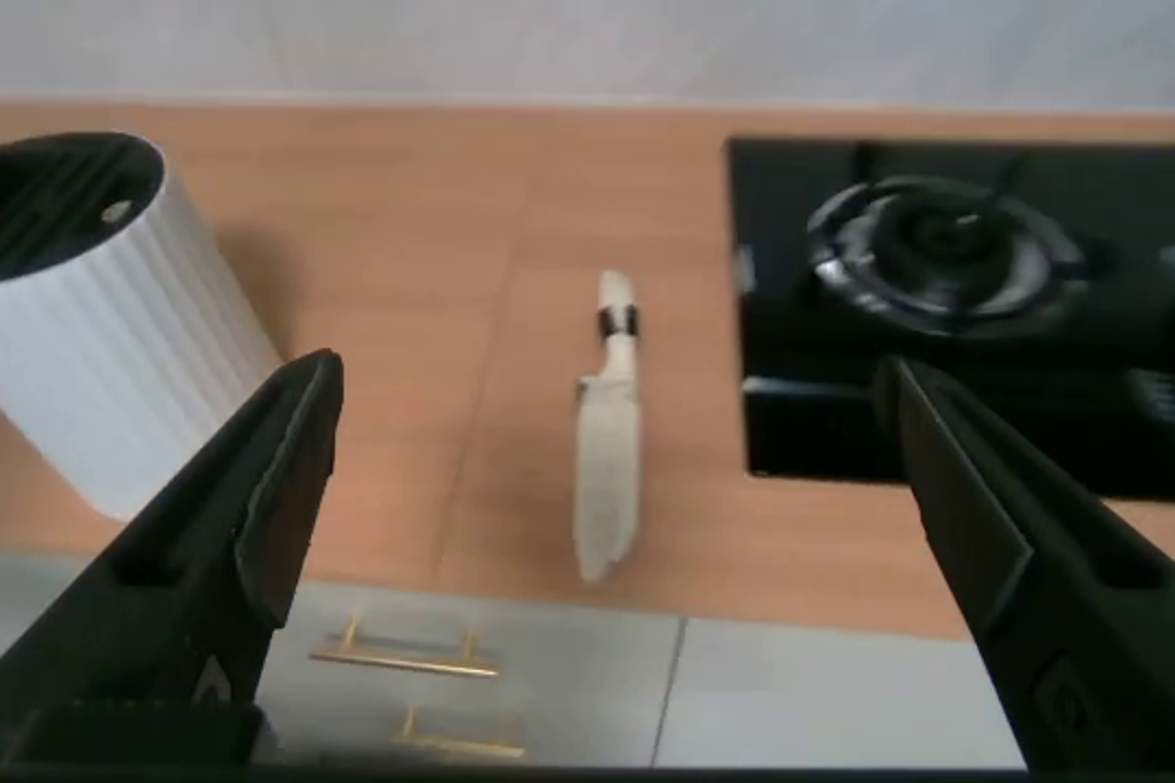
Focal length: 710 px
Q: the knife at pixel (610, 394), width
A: approx. 3.9 cm
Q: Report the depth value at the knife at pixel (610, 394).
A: approx. 49.1 cm
